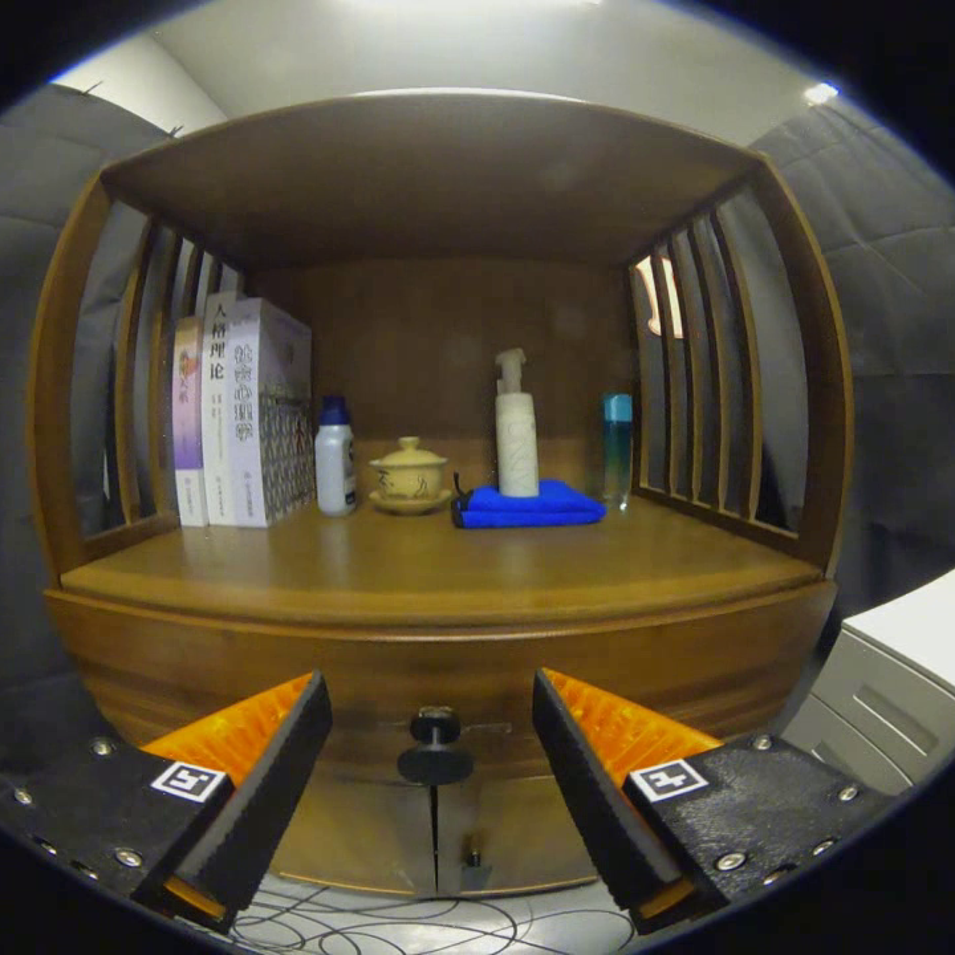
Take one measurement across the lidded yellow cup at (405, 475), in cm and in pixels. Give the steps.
Real span ≈ 7.0 cm
Opposite edges: (376, 475), (445, 475)
Span in the image = 445 - 376 = 69 px
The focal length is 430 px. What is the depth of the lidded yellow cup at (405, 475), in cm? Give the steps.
Depth = focal length · real span / span in the image = 430 · 7.0 / 69 = 43.6 cm
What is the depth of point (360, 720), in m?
0.204
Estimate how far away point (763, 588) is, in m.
0.206
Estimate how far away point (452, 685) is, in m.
0.201
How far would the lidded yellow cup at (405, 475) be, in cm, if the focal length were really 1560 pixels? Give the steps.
Depth = focal length · real span / span in the image = 1560 · 7.0 / 69 = 158.3 cm
